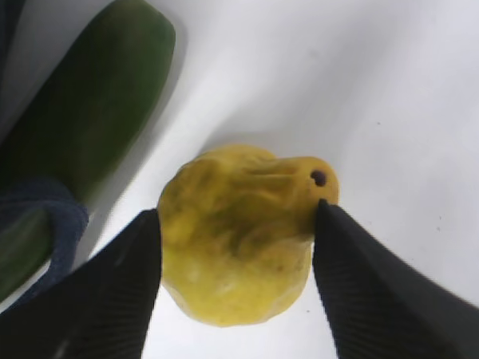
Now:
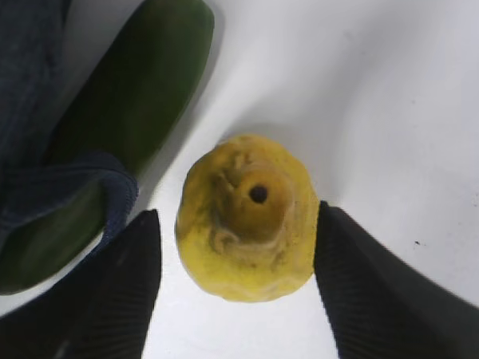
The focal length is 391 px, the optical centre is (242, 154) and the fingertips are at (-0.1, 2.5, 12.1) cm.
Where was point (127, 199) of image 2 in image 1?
[76, 225]
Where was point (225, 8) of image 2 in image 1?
[188, 21]
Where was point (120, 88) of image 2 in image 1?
[71, 104]
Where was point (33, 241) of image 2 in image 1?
out of view
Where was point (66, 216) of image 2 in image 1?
[9, 245]
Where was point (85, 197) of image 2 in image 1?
[31, 222]
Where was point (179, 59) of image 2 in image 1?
[137, 74]
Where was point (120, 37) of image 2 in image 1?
[72, 50]
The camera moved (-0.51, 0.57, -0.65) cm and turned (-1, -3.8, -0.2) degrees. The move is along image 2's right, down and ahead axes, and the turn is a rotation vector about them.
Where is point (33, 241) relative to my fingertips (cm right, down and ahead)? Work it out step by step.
Match in image 1: out of view, so can't triangulate
Depth ≈ 16.8 cm
Right of the camera = (x - centre x) × depth / focal length = (33 - 242) × 16.8 / 391 = -9.0 cm
Down from the camera = (y - centre y) × depth / focal length = (241 - 154) × 16.8 / 391 = 3.7 cm
Offset = (right, down, depth) - fingertips = (-9.0, 3.7, 16.8) - (-0.1, 2.5, 12.1) = (-8.9, 1.2, 4.7) cm
Would closing now pinch that exact spot? no
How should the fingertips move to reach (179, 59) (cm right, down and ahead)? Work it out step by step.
Match in image 1: (137, 74)
Lens distortion: small
With the camera's turn undone = (137, 74) rotated by (1, 3.8, 0.2) degrees = (164, 68)
Disparity in x = 164 - 179 = -15 px
Pixels from centre = 164 - 242 = -78 px
Depth = (focal length × move right - pixels from centre × move ahead) / disparity = (391 × (-0.51) - (-78) × (-0.65)) / (-15) = (-199.41 - 50.7) / (-15) = -250.11 / (-15) = 16.7 cm
Right of the camera = (x - centre x) × depth / focal length = (179 - 242) × 16.7 / 391 = -2.7 cm
Down from the camera = (y - centre y) × depth / focal length = (59 - 154) × 16.7 / 391 = -4.1 cm
Offset = (right, down, depth) - fingertips = (-2.7, -4.1, 16.7) - (-0.1, 2.5, 12.1) = (-2.6, -6.6, 4.6) cm
Would closing now pinch that exact spot? no
